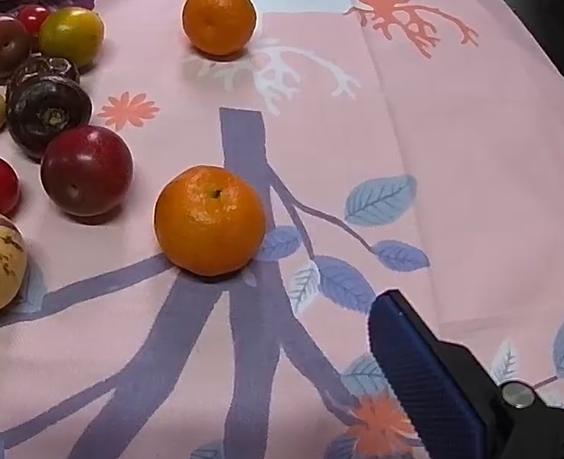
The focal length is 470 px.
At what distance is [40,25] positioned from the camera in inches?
9.52

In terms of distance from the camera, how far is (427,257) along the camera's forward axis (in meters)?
0.216

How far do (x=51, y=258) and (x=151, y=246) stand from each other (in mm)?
44

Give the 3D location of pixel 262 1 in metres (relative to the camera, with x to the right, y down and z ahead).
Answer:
(-0.010, -0.170, 0.327)

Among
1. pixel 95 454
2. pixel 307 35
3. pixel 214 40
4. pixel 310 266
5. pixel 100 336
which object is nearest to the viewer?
pixel 95 454

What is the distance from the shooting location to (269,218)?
21.7 centimetres

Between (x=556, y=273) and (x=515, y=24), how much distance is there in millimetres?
275

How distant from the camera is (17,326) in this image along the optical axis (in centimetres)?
16.2

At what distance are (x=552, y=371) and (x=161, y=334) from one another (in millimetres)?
179

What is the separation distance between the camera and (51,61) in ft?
0.727

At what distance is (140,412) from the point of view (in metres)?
0.156

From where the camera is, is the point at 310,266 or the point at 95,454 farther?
the point at 310,266

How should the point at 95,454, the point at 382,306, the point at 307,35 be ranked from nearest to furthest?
the point at 382,306, the point at 95,454, the point at 307,35

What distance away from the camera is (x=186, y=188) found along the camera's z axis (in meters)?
0.178

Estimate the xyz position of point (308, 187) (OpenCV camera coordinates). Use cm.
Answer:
(1.3, -2.0, 23.0)

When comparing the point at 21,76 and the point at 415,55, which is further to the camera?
the point at 415,55

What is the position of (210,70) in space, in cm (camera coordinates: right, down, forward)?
(-4.1, -9.6, 27.1)

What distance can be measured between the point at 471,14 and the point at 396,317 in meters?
0.342

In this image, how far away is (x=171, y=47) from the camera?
0.917 ft

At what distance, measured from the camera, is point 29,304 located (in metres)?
0.169

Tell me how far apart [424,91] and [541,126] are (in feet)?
0.302

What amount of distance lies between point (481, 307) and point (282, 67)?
183mm

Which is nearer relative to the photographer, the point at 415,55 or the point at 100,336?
the point at 100,336
